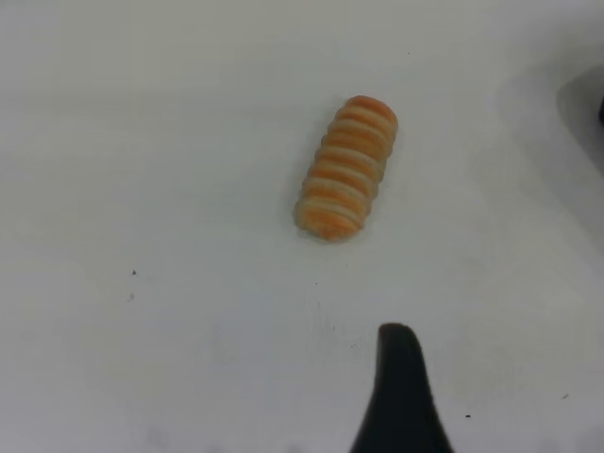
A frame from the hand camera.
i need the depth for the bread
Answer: 506 mm
